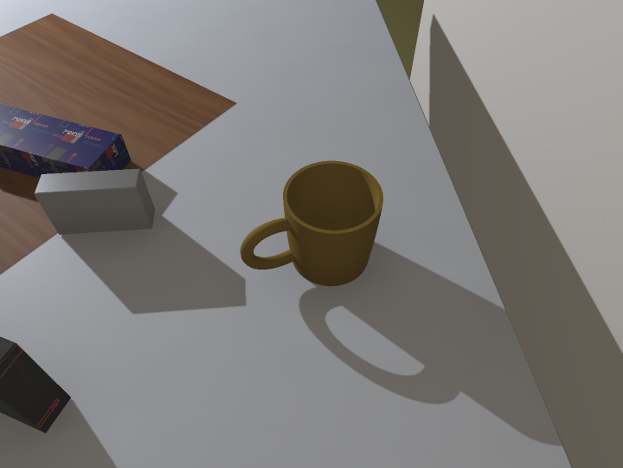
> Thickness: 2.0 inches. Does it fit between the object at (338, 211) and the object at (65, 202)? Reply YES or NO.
YES
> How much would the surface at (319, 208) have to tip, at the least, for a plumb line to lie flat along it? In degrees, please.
approximately 4°
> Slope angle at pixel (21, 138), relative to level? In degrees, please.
approximately 0°
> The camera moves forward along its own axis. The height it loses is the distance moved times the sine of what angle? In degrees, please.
approximately 51°
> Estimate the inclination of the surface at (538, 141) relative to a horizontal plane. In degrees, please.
approximately 90°
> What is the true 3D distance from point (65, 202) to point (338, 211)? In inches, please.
approximately 8.9 inches
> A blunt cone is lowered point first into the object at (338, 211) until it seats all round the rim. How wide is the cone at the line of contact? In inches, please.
approximately 2.7 inches
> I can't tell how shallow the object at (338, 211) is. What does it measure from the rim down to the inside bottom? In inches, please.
approximately 2.5 inches
